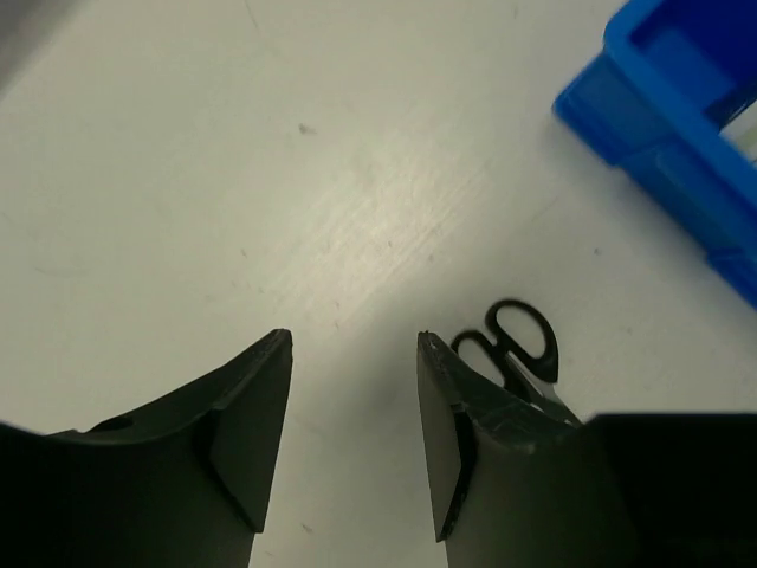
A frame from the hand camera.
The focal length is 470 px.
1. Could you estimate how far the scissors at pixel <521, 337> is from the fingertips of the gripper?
about 17.3 centimeters
